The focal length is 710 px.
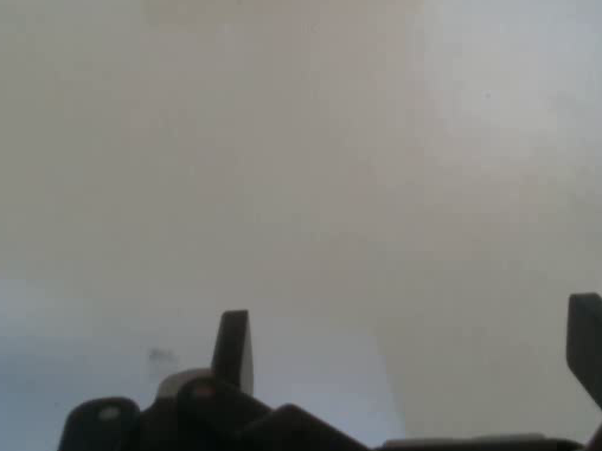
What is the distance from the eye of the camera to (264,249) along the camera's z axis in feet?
1.393

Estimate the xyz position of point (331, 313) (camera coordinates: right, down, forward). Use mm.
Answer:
(18, 52, 430)

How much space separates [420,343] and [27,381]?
23.0cm

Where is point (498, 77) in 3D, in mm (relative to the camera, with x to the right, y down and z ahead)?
(118, -89, 436)

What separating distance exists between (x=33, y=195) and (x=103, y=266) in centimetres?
5.7

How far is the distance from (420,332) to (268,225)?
0.366 ft

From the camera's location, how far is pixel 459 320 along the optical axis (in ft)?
1.441

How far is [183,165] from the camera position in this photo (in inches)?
16.47

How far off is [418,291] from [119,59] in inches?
8.82

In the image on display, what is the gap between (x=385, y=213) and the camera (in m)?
0.432

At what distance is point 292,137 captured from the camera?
42.4cm

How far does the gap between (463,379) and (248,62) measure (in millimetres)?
230

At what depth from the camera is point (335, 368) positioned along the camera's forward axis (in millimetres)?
432

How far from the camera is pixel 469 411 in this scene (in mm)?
442

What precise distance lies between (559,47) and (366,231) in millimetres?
162

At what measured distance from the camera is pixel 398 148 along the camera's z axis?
431mm

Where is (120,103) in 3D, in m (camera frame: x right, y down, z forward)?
(-0.105, -0.071, 0.412)

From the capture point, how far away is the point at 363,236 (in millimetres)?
431
